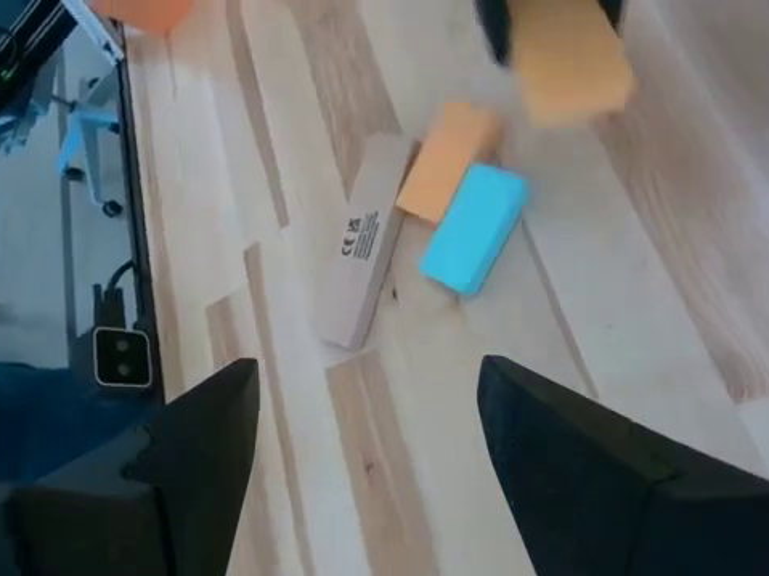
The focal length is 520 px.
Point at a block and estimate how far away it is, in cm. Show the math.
Pixel: (467, 239)
Edge pixels: (444, 284), (505, 172)
Apparent size = sqrt((505 - 444)^2 + (284 - 172)^2) = 128 px
Actual size ≈ 6.1 cm
Depth = focal length * actual size / apparent size = 520 * 6.1 / 128 = 24.8 cm
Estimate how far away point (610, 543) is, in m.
0.065
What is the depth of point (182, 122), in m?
0.435
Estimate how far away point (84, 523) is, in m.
0.043
